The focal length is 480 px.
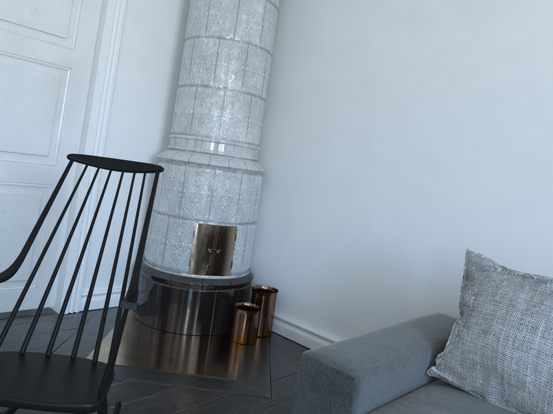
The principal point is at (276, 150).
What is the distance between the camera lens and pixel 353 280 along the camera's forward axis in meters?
2.76

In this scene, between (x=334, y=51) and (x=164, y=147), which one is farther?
(x=164, y=147)

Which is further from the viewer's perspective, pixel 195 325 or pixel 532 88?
pixel 195 325

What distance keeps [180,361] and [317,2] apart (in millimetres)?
2359

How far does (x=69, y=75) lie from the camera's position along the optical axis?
290cm

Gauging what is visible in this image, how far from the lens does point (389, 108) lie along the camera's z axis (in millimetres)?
2739

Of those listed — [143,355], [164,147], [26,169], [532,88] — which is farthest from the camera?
[164,147]

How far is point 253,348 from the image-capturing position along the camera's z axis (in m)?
2.76

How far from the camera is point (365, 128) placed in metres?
2.83

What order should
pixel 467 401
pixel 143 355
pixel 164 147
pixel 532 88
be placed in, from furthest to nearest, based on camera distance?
pixel 164 147 > pixel 143 355 > pixel 532 88 > pixel 467 401

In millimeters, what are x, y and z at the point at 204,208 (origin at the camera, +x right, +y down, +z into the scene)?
(-437, 355, 2882)

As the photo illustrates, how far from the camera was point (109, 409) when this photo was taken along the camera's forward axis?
6.27 ft

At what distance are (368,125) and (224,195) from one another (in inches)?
37.9

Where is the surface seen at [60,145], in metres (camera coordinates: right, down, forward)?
(-1.31, -0.03, 2.89)

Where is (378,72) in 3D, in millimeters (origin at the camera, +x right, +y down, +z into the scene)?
(604, -463, 2821)

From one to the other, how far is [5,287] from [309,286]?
70.0 inches

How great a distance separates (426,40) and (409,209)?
94 centimetres

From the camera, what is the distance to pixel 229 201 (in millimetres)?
2932

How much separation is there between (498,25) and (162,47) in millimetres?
2109

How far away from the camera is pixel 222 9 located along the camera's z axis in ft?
9.79

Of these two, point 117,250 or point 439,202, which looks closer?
point 117,250

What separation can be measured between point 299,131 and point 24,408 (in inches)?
89.8

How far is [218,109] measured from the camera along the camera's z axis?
296 cm
